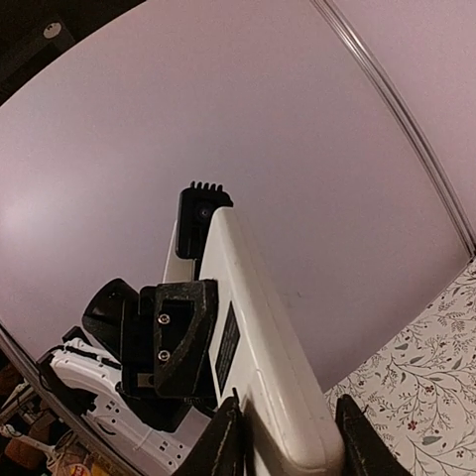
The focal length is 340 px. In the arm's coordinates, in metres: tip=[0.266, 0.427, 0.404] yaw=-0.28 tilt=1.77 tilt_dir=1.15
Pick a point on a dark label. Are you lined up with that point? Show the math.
Dark label: pixel (232, 332)
Spot straight below the gripper: (287, 409)
Error right in the picture ~ -0.006 m
Error up in the picture ~ 0.021 m
Picture right, in the arm's axes = (cos(yaw), sin(yaw)) = (cos(-0.28), sin(-0.28)) = (0.961, -0.276)
Picture up, in the arm's axes = (-sin(yaw), cos(yaw)) = (0.276, 0.961)
Move = error right * picture right + error up * picture up = -0.006 * (0.961, -0.276) + 0.021 * (0.276, 0.961) = (0.000, 0.022) m
New position = tip + move = (0.266, 0.427) + (0.000, 0.022) = (0.266, 0.449) m
Length of the move = sqrt(0.000**2 + 0.022**2) = 0.022 m
Lined up (within 0.02 m)? 0.022 >= 0.02, so no
